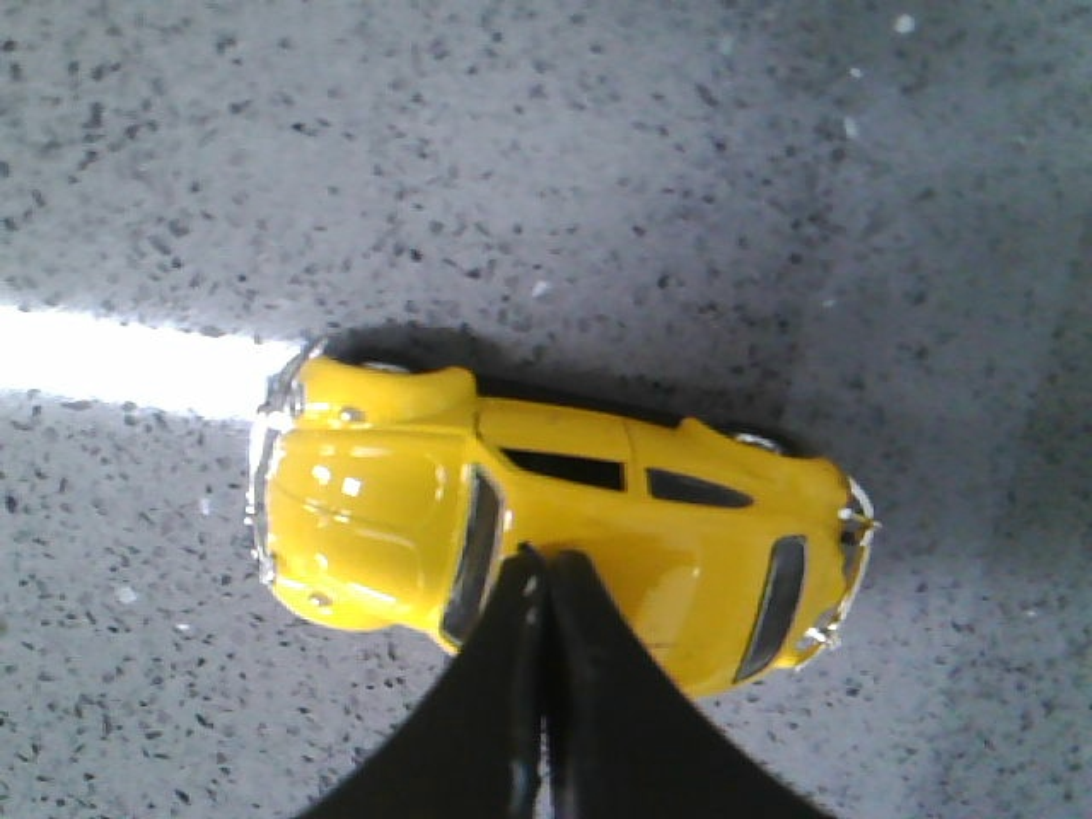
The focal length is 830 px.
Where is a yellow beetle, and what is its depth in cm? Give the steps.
Pixel: (400, 482)
Endpoints: (251, 468), (857, 588)
Apparent size = sqrt((857 - 251)^2 + (588 - 468)^2) = 618 px
True size ≈ 10.5 cm
Distance = focal length * true size / apparent size = 830 * 10.5 / 618 = 14.1 cm
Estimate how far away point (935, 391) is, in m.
0.163
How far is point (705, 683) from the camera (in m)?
0.133
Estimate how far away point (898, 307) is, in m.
0.159
